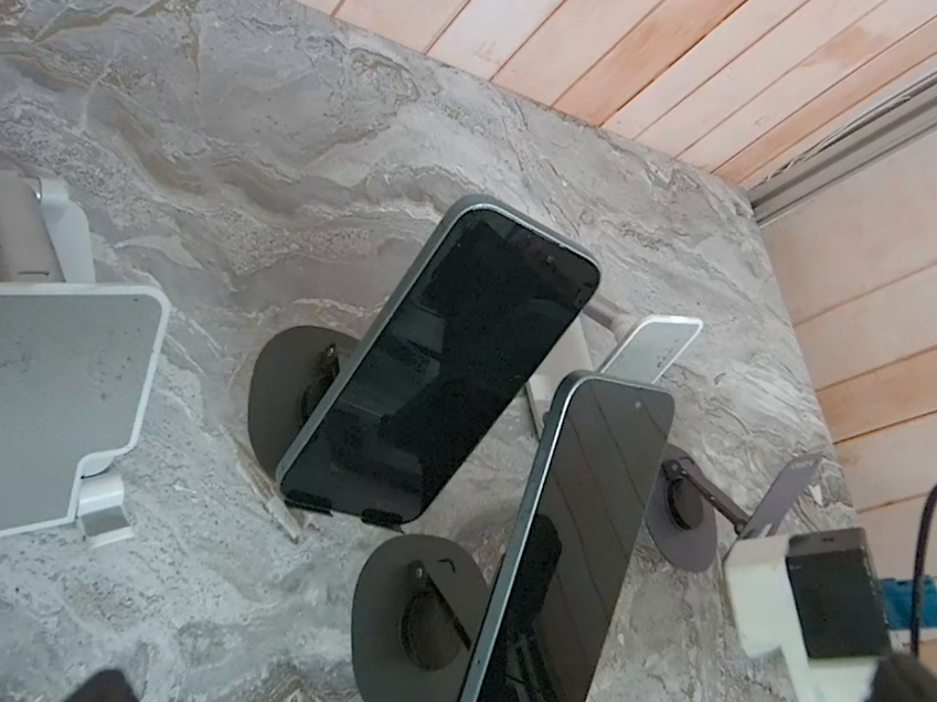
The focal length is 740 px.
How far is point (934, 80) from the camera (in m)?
0.739
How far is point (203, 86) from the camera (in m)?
0.392
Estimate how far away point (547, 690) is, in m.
0.311
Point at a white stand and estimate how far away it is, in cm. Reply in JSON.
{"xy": [25, 347], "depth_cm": 22.7}
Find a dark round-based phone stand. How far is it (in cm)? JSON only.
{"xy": [305, 355], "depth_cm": 36.8}
